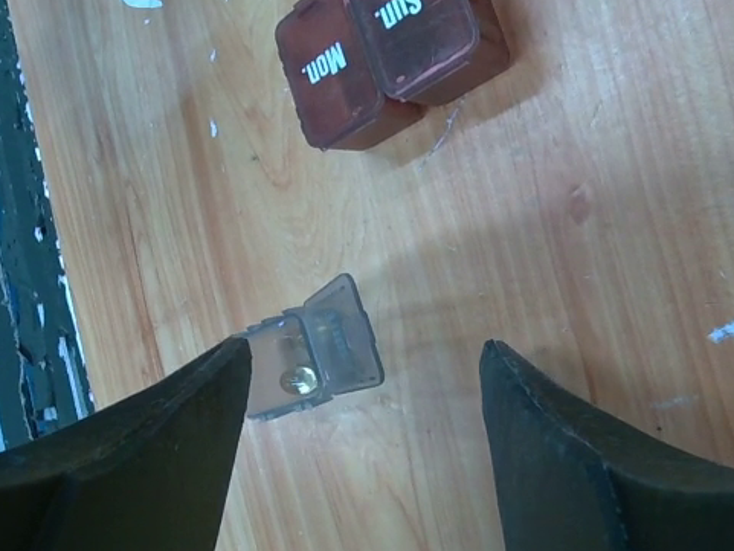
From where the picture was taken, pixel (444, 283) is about 0.168 m away.
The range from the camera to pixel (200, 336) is 0.242 m.
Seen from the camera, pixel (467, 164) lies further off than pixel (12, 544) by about 0.101 m.
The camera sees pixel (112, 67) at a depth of 0.263 m.
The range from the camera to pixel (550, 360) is 0.151 m.
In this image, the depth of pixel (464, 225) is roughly 0.162 m.
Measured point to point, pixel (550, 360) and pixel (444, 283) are 0.036 m apart.
